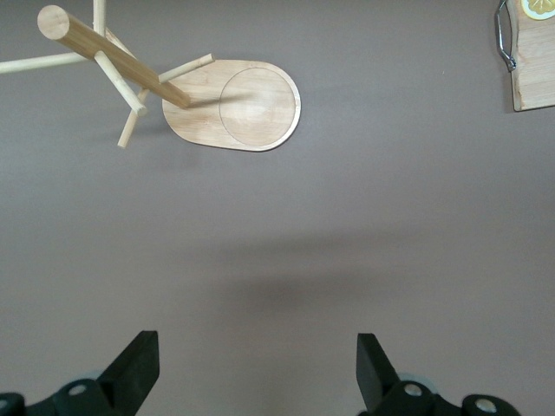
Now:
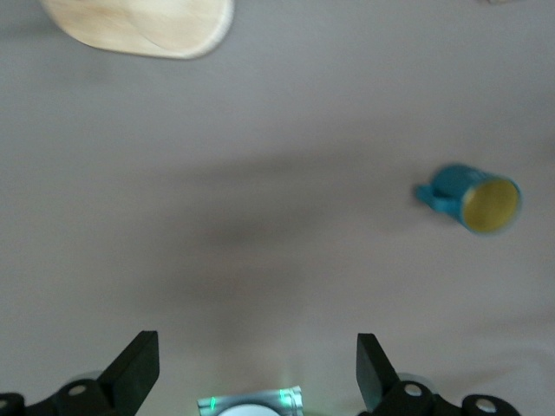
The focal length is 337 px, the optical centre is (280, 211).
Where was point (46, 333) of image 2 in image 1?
hidden
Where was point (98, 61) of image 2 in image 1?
[193, 152]
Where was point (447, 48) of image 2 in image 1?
[481, 147]
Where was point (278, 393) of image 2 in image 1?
out of view
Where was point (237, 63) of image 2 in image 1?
[301, 156]
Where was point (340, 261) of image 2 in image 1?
[386, 334]
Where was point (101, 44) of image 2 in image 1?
[198, 140]
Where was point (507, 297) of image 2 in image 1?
out of view
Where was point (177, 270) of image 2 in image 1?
[234, 331]
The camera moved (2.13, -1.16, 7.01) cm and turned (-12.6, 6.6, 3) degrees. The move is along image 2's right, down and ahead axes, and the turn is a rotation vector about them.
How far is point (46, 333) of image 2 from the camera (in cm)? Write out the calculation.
Same point in image 1: hidden, so can't triangulate
Depth: about 54.7 cm
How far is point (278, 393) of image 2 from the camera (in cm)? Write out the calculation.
Same point in image 1: out of view, so can't triangulate
Depth: about 62.6 cm
